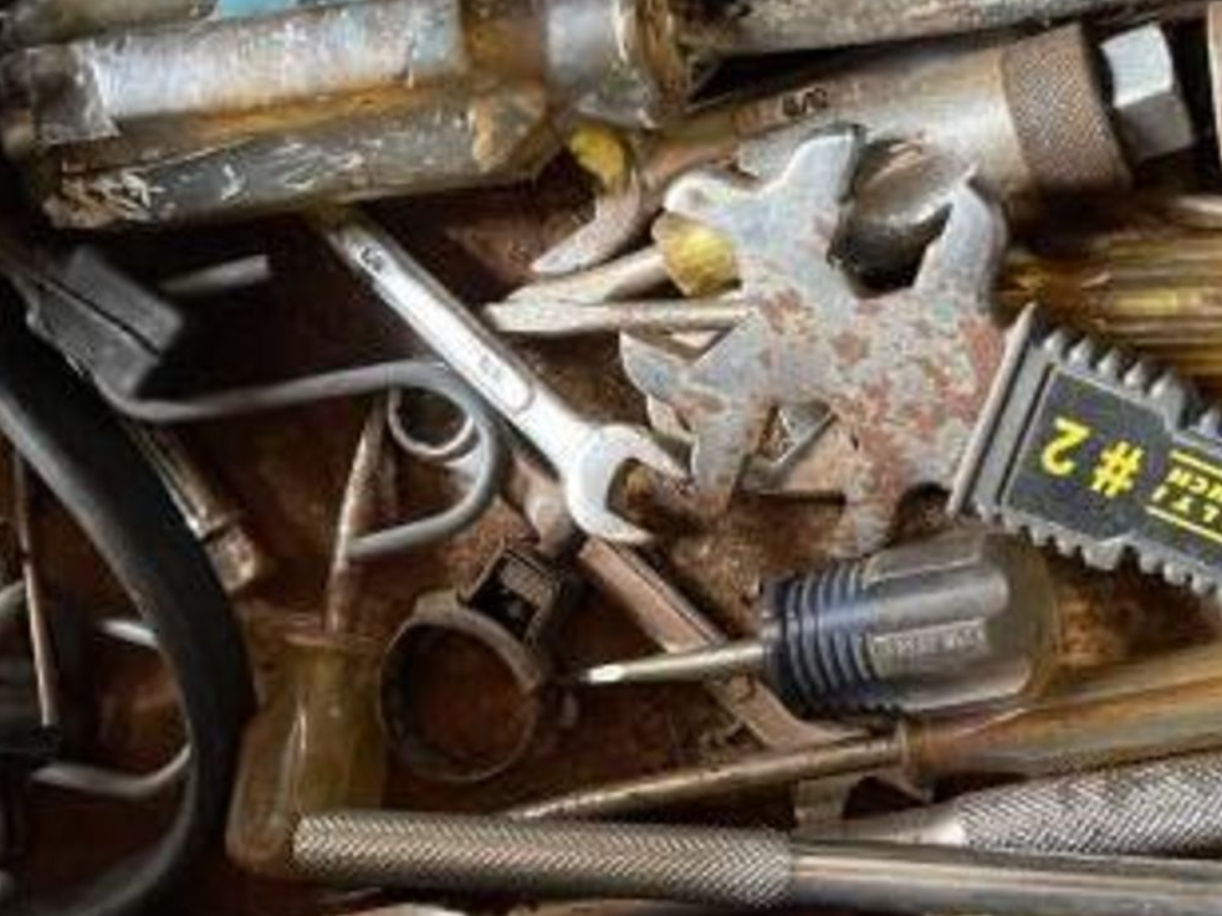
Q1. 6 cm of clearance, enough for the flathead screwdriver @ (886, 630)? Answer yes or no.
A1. Yes

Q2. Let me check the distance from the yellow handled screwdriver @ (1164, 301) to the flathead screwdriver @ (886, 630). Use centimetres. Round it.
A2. Close to 7 cm.

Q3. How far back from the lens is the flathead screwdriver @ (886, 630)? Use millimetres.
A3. The flathead screwdriver @ (886, 630) sits about 620 mm away.

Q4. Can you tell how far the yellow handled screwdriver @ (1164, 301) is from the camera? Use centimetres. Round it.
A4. Somewhere near 63 cm.

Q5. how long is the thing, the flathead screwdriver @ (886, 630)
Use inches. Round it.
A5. close to 3 in

